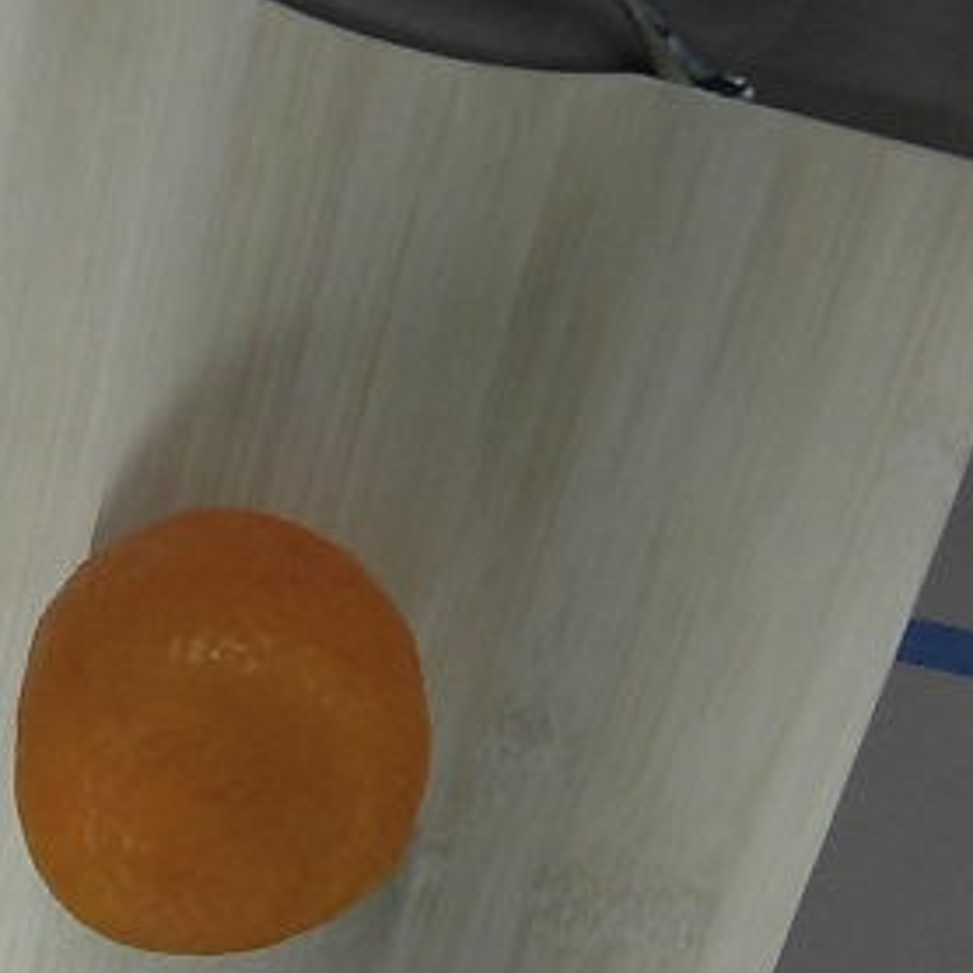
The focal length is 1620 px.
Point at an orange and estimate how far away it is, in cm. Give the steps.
Location: (225, 719)
Edge pixels: (222, 512), (222, 950)
Apparent size = 950 - 512 = 438 px
Real size: about 7.3 cm
Depth = focal length * real size / apparent size = 1620 * 7.3 / 438 = 27.0 cm
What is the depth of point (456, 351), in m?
0.30
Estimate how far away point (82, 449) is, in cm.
30.8
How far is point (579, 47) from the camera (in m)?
0.29
